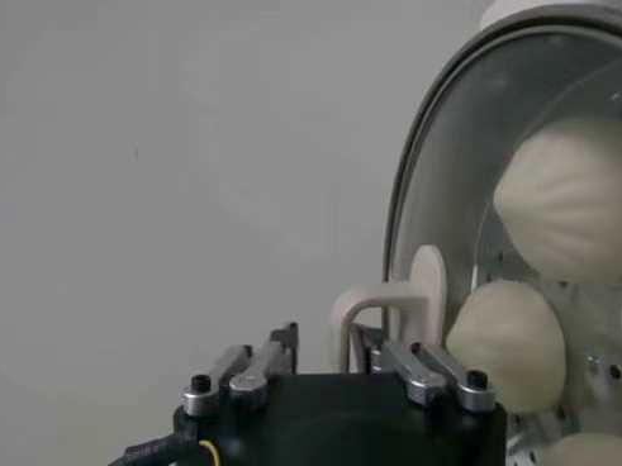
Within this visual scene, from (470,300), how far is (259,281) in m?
0.259

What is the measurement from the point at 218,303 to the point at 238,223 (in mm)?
92

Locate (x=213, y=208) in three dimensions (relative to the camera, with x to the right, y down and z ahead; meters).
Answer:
(-0.109, -0.027, 0.462)

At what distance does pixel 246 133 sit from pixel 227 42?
10.2cm

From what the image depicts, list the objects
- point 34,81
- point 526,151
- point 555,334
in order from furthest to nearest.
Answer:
point 34,81
point 555,334
point 526,151

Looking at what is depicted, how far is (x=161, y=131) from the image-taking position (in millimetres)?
456

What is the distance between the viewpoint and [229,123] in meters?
0.461

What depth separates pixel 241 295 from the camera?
0.467 meters

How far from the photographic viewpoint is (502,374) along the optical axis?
23.3 cm

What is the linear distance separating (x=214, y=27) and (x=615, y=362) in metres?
0.461

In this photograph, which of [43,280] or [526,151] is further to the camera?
[43,280]

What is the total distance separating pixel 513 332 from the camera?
231 mm

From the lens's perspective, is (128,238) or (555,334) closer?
(555,334)

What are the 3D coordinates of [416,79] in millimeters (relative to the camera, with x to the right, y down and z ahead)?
(117, -172, 468)

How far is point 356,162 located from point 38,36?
1.224 feet

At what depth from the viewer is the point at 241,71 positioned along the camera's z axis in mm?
460

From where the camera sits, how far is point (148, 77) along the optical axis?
45.3 cm

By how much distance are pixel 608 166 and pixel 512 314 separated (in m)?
0.101

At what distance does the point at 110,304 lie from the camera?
1.499 feet

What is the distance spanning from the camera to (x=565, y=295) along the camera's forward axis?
22.9cm

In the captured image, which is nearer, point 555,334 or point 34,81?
point 555,334

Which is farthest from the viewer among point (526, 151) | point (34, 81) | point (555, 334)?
point (34, 81)

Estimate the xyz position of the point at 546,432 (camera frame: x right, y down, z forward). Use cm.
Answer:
(13.5, 11.4, 23.7)
